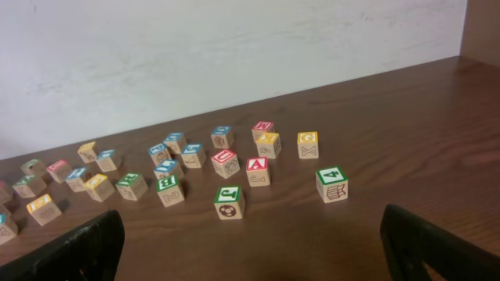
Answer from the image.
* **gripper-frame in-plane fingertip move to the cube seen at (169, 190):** 11 cm to the left / 14 cm down
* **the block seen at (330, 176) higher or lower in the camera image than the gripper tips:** Higher
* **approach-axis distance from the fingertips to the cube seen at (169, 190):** 22 cm
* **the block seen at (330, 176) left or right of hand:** Right
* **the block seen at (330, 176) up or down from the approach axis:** Down
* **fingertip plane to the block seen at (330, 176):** 19 cm
